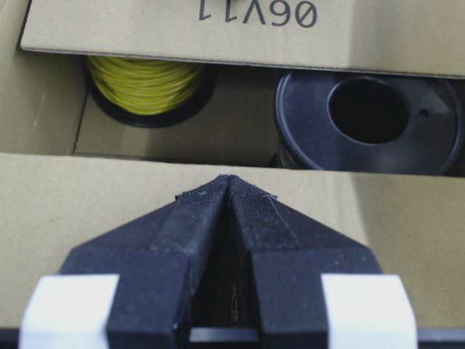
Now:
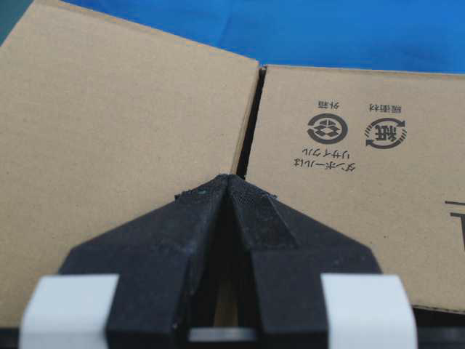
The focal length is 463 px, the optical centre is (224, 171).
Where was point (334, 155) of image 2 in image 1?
out of view
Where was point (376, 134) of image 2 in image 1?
out of view
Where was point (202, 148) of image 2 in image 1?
out of view
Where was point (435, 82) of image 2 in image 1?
out of view
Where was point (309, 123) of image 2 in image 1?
out of view
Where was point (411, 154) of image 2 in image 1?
out of view
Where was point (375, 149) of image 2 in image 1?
out of view
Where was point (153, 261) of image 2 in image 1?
on the gripper
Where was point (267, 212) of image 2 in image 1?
on the gripper
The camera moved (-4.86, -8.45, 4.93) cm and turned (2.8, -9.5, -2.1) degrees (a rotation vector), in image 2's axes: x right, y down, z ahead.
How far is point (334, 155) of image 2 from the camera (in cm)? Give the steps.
Same point in image 1: out of view, so can't triangulate
Depth ≈ 15.3 cm
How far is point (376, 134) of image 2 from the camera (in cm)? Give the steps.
Same point in image 1: out of view, so can't triangulate
Depth ≈ 15.5 cm
